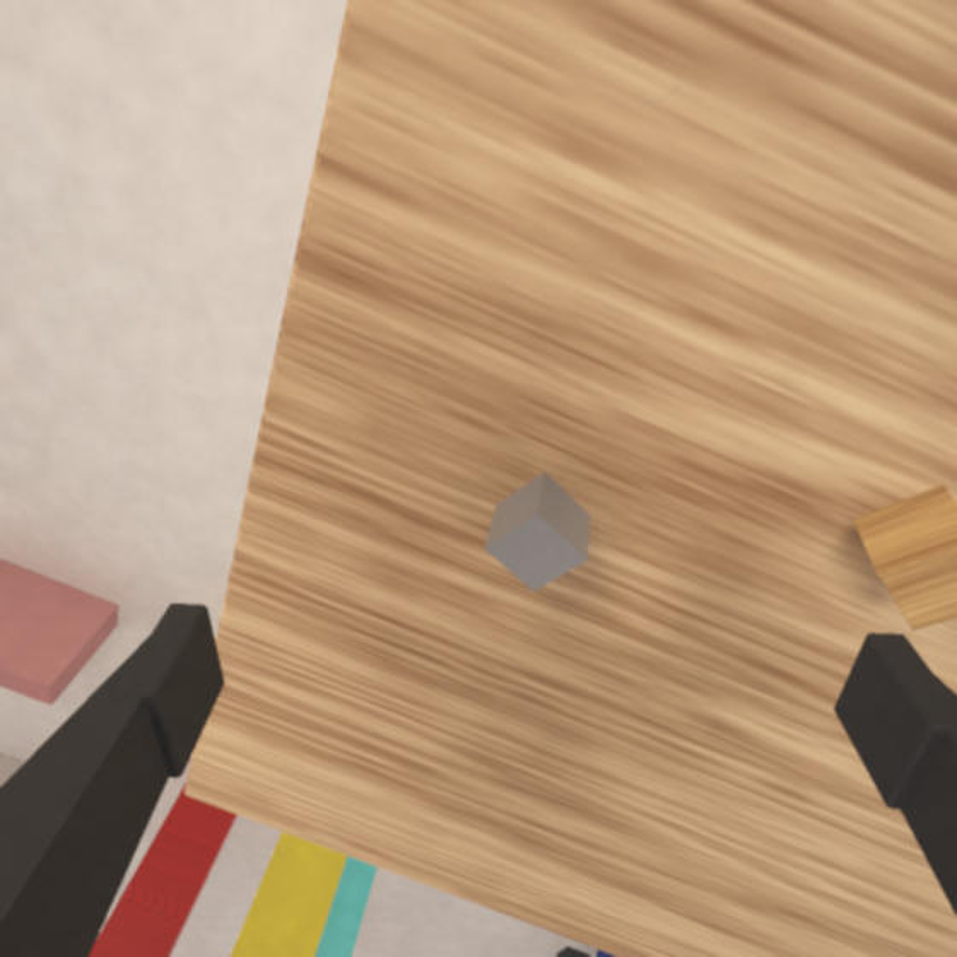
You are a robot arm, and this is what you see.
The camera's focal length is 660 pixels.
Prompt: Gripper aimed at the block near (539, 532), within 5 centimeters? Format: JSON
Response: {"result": true}

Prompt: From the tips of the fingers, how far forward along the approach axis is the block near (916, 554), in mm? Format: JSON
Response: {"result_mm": 55}

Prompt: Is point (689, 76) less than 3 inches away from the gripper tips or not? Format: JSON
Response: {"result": false}

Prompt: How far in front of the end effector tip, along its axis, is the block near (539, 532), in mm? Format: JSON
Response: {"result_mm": 70}

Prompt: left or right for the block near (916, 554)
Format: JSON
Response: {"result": "right"}

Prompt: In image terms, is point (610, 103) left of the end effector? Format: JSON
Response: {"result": false}

